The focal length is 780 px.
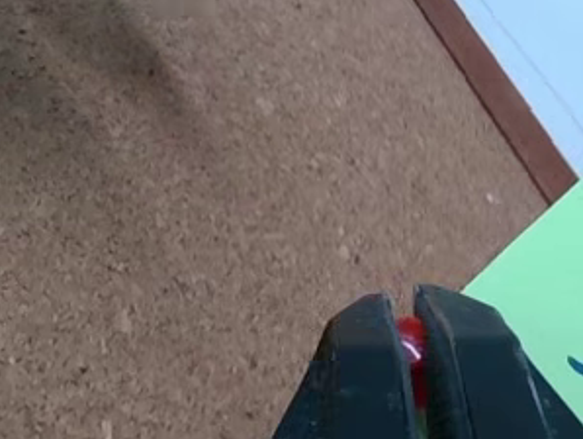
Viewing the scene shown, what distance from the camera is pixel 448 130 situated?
24.9 centimetres

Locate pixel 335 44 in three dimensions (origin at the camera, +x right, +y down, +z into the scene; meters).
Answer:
(0.015, -0.058, 0.258)

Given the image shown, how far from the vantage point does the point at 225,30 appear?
24.4 cm

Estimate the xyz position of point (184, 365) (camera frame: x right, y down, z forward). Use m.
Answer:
(-0.023, 0.032, 0.169)

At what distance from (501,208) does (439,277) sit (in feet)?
0.131

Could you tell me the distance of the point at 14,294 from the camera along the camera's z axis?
0.167 meters

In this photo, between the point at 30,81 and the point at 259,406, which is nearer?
the point at 259,406

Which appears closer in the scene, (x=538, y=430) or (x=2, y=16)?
(x=538, y=430)

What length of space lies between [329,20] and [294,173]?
75 millimetres

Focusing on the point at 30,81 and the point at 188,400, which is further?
the point at 30,81

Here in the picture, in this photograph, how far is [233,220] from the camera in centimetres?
19.8

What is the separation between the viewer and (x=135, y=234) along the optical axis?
0.187 meters

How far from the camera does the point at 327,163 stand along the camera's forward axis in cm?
22.2

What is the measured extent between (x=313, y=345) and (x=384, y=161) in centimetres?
7.0

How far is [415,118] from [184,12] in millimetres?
80

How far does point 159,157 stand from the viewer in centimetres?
20.4

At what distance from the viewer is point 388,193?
8.75 inches

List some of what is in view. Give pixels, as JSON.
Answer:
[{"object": "tiny red pushpin", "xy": [409, 341]}]
